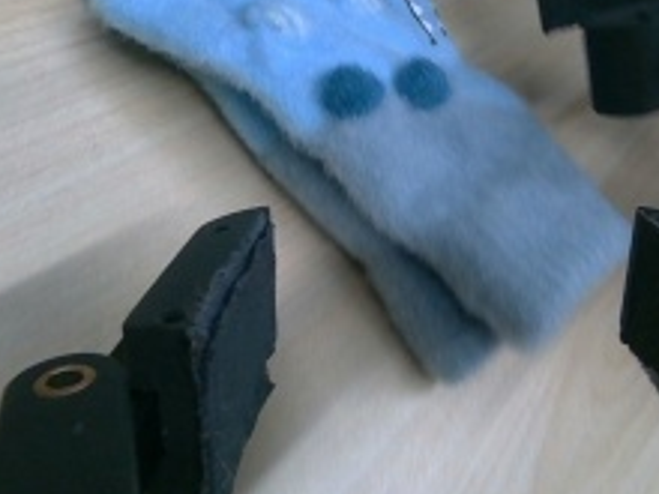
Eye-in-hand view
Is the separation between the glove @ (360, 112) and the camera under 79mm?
no
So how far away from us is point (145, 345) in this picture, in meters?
0.070m
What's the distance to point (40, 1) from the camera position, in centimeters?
13.6cm
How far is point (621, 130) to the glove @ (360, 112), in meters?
0.145m
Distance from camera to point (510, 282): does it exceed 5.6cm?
yes
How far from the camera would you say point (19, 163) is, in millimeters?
122mm
